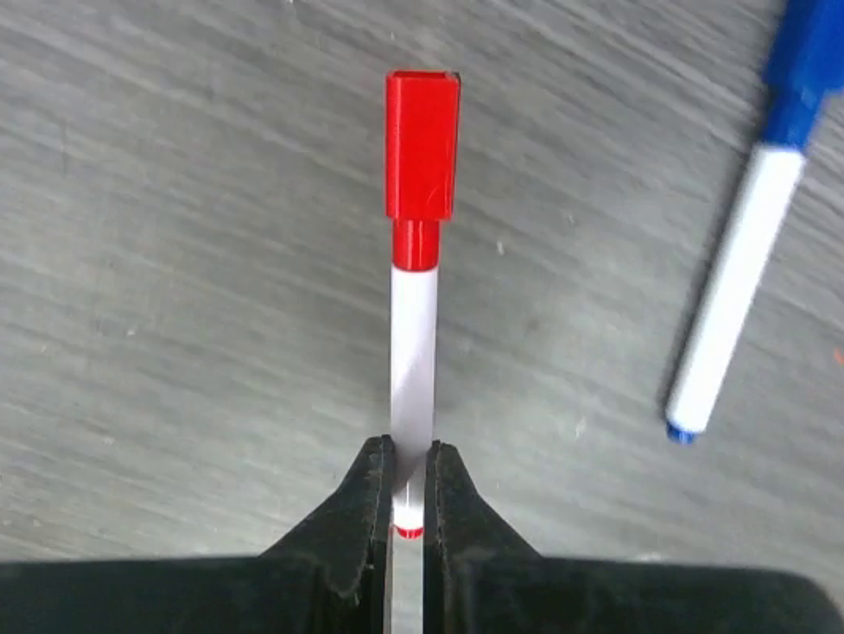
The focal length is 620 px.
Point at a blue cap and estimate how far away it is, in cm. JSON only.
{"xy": [822, 32], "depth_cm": 11.1}
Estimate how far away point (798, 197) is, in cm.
13.6
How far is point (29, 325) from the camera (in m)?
0.15
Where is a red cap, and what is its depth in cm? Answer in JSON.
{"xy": [422, 99], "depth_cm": 9.8}
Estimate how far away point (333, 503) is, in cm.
10.2
